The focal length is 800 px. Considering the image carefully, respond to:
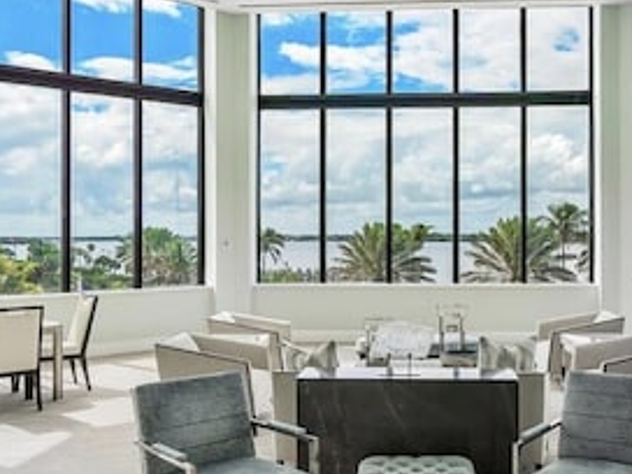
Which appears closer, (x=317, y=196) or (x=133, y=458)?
(x=133, y=458)

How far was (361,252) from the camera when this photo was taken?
1048 cm

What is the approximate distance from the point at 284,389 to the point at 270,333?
1.58 m

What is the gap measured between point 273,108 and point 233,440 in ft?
22.9

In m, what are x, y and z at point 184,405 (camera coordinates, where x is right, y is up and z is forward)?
(-0.64, -0.83, 4.12)

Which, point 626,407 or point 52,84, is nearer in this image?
point 626,407

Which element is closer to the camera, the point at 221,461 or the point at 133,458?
the point at 221,461

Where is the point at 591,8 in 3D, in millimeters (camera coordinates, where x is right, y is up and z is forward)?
(3534, 2937, 9755)

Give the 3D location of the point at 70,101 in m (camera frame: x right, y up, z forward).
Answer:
(-2.86, 1.62, 9.69)

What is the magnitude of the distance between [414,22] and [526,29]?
1470 millimetres

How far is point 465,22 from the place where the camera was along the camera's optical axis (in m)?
10.2

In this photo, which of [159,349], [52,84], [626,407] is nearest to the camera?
[626,407]

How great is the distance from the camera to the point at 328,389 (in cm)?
443

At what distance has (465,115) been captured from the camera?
10.3m

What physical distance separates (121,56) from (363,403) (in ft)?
22.9

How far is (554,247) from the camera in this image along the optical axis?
1011cm

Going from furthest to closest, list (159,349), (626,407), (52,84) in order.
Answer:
(52,84), (159,349), (626,407)

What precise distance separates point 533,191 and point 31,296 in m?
6.13

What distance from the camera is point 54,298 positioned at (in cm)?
935

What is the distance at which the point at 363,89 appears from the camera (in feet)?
34.3

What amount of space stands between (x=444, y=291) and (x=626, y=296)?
2.26 m

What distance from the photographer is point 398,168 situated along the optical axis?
10.4 meters

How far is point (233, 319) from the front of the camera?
6.87 meters
